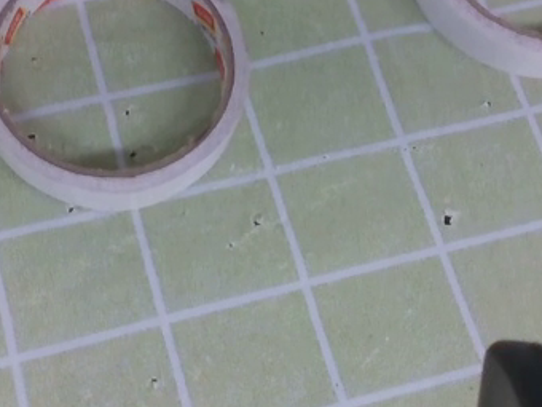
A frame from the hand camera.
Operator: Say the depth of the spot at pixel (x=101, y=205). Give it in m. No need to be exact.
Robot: 0.35m
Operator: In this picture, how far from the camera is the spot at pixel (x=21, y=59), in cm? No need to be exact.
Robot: 37cm
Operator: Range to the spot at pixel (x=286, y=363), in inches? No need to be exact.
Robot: 13in
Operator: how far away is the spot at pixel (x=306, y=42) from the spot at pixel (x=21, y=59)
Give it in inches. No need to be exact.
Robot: 4in
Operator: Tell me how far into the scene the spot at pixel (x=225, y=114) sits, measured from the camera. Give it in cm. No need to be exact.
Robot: 35cm
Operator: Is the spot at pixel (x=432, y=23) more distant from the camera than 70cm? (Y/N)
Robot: N
